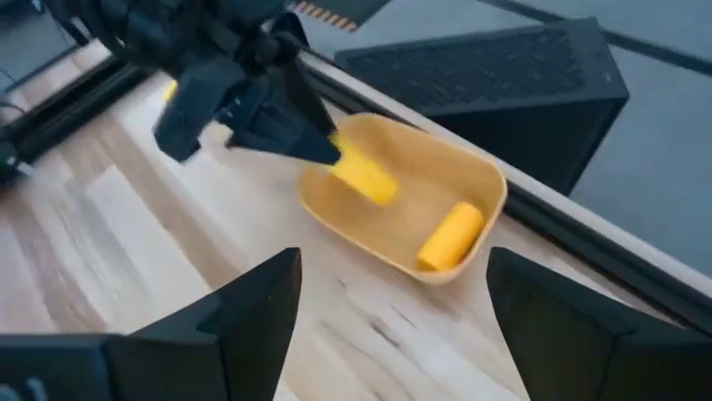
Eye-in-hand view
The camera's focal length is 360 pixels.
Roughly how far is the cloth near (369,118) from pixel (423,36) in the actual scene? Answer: I can't see the cloth here.
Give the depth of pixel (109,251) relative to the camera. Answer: Pixel (109,251) lies at roughly 378 millimeters from the camera.
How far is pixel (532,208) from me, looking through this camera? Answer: From the look of it, pixel (532,208) is 302 millimeters from the camera.
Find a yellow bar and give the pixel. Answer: (362,177)
